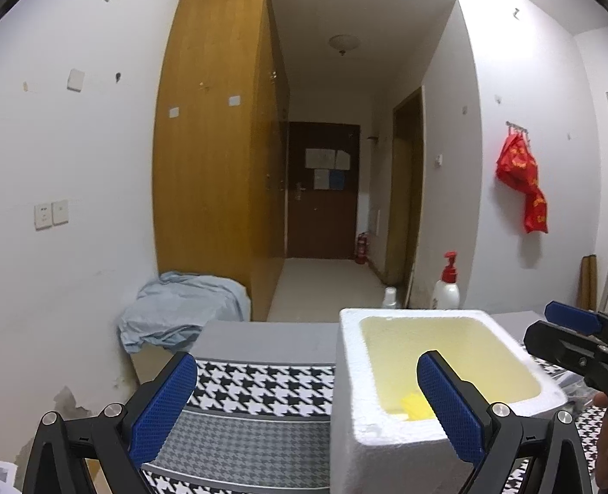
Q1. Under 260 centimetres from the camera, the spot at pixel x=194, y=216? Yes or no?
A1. yes

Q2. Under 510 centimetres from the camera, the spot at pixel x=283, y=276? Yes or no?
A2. yes

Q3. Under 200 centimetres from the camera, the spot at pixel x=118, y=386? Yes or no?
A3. yes

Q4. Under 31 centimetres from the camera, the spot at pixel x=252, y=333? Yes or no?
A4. no

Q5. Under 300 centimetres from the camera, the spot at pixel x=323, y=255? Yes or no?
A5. no

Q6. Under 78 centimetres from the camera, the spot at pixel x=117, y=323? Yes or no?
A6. no

